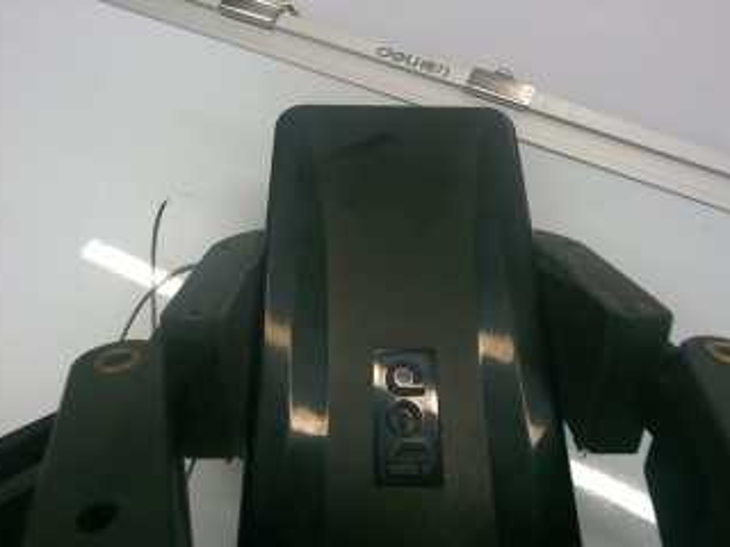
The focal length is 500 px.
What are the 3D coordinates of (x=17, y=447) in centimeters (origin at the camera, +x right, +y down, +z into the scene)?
(-4.4, 2.2, 6.2)

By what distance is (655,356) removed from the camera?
0.070 meters

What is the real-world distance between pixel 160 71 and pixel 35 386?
3.72 inches

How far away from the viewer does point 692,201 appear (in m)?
0.134

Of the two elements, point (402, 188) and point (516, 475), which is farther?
point (402, 188)

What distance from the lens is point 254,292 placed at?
8.4 cm

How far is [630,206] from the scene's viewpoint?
0.132 meters

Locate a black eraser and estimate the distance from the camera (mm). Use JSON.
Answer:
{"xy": [393, 297], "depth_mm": 81}

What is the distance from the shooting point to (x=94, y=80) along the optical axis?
0.474 feet

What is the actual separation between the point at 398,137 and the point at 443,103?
0.173 ft

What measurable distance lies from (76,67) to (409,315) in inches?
5.29

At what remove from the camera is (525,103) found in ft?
0.463

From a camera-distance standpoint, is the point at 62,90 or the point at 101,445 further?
the point at 62,90

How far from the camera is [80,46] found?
0.150 m

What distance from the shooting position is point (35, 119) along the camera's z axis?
0.138 metres

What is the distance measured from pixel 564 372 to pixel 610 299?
1.6cm

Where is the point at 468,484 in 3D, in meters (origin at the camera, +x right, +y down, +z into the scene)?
(0.014, 0.029, 0.069)
